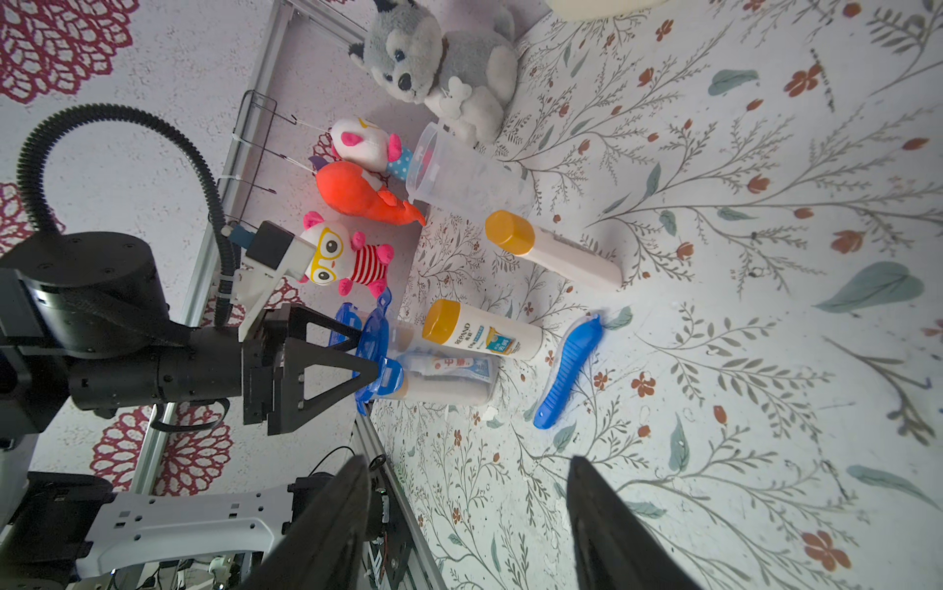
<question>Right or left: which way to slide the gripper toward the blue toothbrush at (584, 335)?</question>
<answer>right</answer>
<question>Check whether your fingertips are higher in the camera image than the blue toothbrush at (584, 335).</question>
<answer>no</answer>
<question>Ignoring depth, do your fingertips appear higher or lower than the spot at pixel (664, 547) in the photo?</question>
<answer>higher</answer>
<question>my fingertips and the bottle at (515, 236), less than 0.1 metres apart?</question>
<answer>no</answer>
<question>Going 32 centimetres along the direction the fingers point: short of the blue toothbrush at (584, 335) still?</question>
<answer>no</answer>
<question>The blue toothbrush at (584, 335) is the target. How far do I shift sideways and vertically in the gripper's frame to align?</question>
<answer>right: 0.096 metres and down: 0.067 metres</answer>
